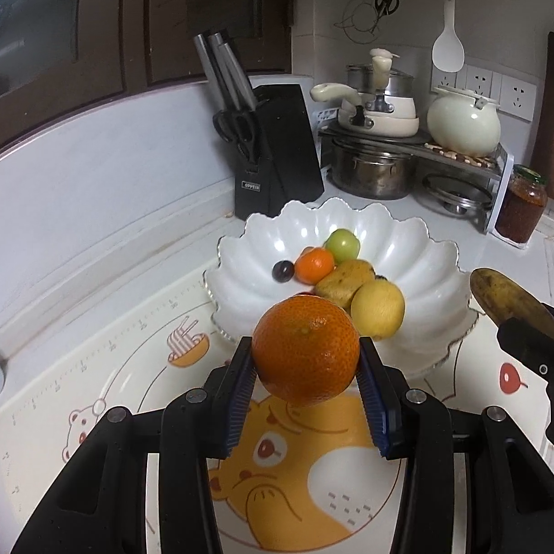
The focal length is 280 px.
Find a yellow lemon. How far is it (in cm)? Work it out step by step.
Location: (377, 309)
Edges: (368, 281), (389, 338)
Span in the image = √((389 − 368)² + (338 − 281)²) = 61 px
Physical span ≈ 5.8 cm
Depth = focal length × physical span ÷ span in the image = 280 × 5.8 ÷ 61 = 26.6 cm
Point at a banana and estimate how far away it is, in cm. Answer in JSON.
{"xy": [512, 303], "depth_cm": 12.1}
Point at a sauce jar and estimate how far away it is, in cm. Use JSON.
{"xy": [522, 205], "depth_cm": 39.5}
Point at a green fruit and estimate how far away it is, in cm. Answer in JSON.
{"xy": [342, 245], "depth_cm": 34.2}
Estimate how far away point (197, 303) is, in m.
0.329
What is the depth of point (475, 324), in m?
0.204
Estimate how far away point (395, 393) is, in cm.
7.9
